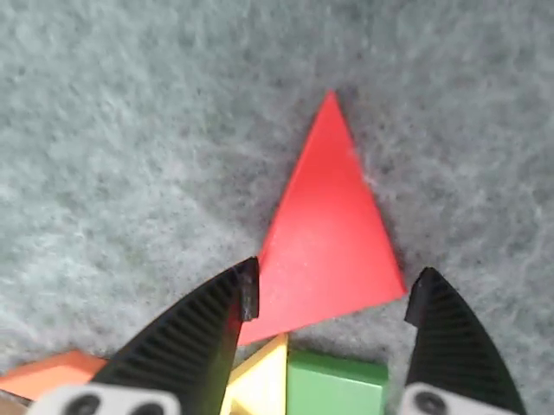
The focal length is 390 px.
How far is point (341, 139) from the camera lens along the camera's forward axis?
112mm

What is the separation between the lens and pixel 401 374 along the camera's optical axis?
146mm

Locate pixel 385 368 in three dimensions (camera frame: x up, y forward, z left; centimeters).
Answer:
(-5.9, 14.1, -4.0)

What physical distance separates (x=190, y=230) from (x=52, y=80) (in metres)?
0.062

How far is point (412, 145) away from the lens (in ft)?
0.375

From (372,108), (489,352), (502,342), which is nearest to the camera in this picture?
(489,352)

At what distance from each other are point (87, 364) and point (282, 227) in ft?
0.323

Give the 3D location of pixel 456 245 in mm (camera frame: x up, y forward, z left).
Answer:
(-13, 124, -58)

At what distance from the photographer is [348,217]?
12.0 centimetres

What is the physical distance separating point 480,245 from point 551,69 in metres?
0.053

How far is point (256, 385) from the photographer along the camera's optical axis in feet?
0.485

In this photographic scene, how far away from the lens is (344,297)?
0.130m

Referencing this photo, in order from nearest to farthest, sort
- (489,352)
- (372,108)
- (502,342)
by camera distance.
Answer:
(489,352) → (372,108) → (502,342)

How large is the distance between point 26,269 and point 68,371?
0.043m

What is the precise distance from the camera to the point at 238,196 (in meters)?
0.127

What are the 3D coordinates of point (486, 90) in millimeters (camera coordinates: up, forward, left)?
(30, 106, -58)

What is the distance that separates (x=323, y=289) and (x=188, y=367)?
0.189 ft

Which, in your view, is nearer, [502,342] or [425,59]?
[425,59]

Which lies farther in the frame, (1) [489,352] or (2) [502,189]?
(2) [502,189]

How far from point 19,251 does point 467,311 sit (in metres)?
0.150

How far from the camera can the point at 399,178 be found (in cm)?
11.9

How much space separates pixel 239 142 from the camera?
120 millimetres

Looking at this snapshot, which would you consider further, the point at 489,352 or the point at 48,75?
the point at 48,75
